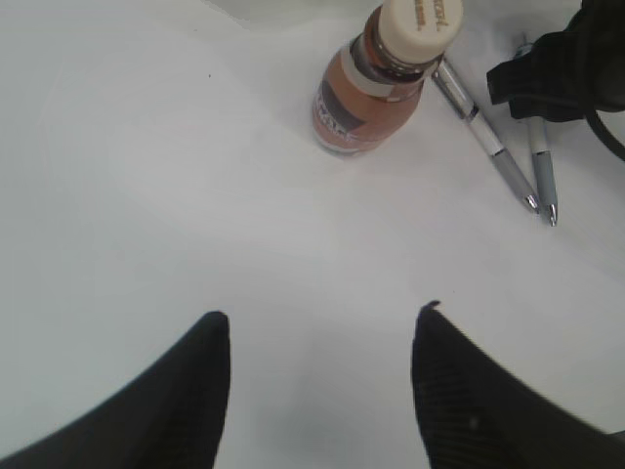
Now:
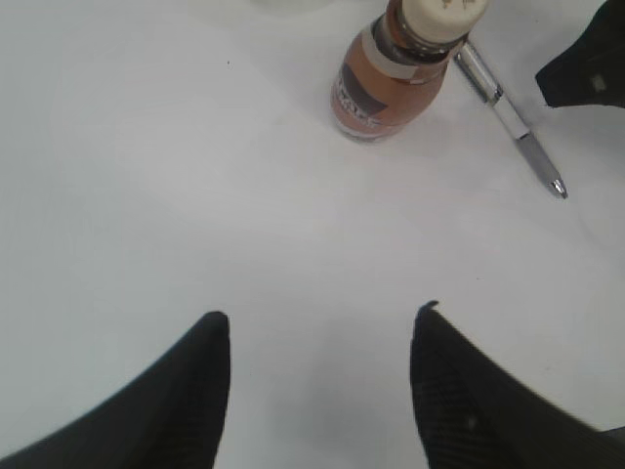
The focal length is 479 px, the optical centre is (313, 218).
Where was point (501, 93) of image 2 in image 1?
[477, 110]
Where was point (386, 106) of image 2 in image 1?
[364, 122]
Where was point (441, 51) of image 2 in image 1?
[417, 71]
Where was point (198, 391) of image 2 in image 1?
on the gripper
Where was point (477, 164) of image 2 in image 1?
[454, 179]
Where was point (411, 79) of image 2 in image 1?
[388, 97]
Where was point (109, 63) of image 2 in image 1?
[89, 75]
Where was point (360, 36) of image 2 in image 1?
[339, 55]
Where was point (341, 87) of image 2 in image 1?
[320, 103]
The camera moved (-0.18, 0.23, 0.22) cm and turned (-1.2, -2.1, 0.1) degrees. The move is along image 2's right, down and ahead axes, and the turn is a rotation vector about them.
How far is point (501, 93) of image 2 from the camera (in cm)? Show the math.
In image 1: (477, 110)
Lens distortion: small
Without the rotation = (477, 110) rotated by (1.2, 2.1, -0.1) degrees = (498, 98)
Parallax in y = 98 - 93 = 5 px, too small to triangulate
Depth ≈ 35.2 cm
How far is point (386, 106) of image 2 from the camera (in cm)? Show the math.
In image 1: (364, 122)
Lens distortion: small
Without the rotation = (364, 122) rotated by (1.2, 2.1, -0.1) degrees = (382, 111)
Parallax in y = 111 - 106 = 5 px, too small to triangulate
Depth ≈ 26.5 cm
